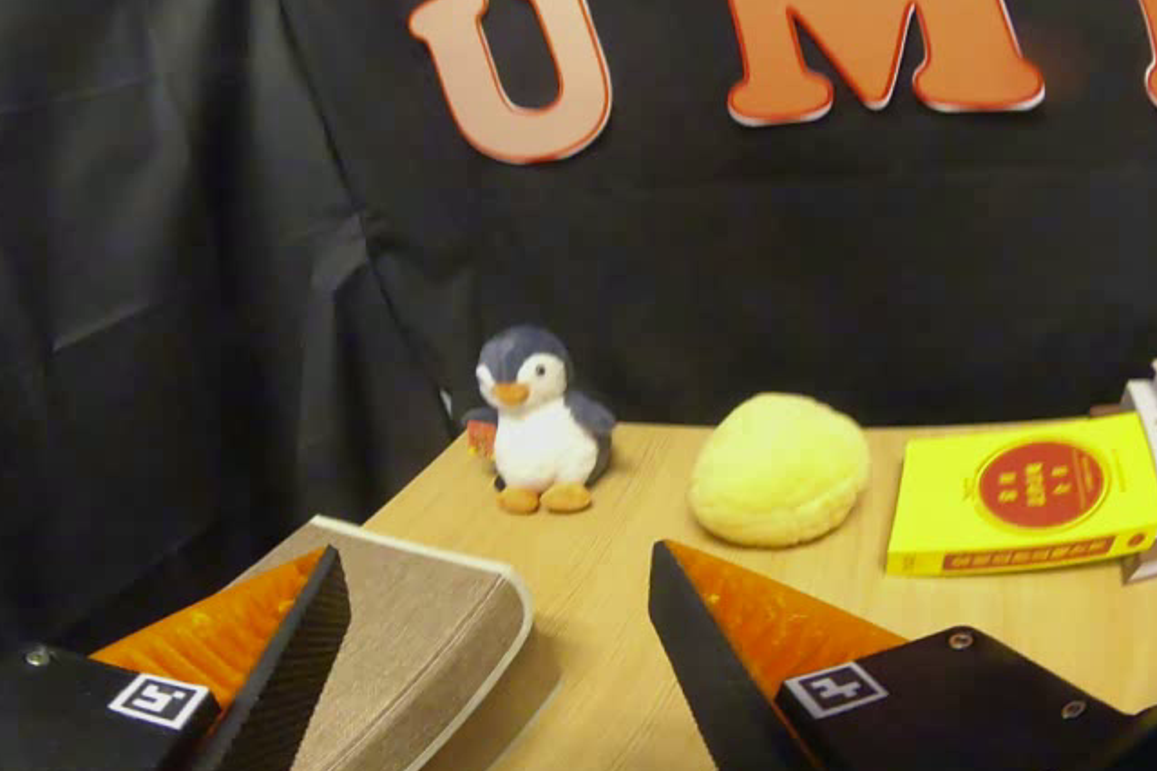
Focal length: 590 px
The plush penguin has a width of 12.2cm.
Between the round yellow cushion at x=781, y=467 and the plush penguin at x=540, y=417, the distance is 26.0cm.
Of the round yellow cushion and the wooden table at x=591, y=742, the camera is farther from the round yellow cushion.
